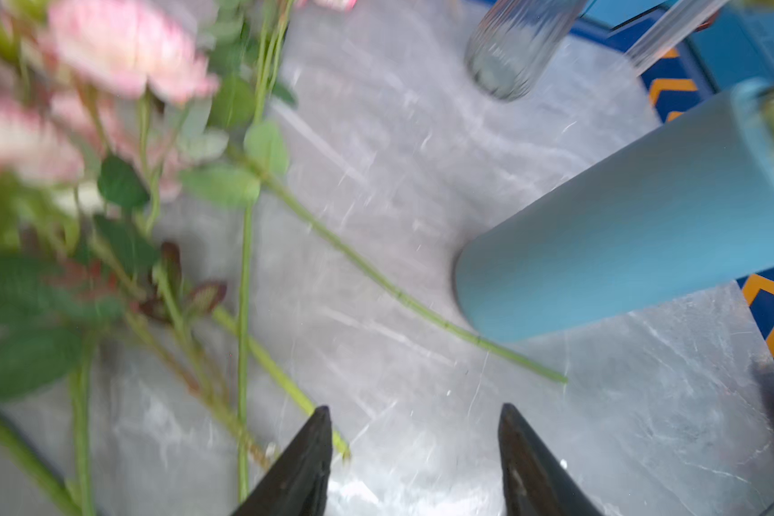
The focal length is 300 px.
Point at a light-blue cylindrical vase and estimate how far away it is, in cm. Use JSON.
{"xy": [690, 212], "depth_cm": 12.8}
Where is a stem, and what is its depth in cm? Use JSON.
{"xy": [248, 210], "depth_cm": 23.4}
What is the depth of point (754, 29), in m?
0.527
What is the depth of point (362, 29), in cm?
36.3
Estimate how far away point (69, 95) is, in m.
0.183
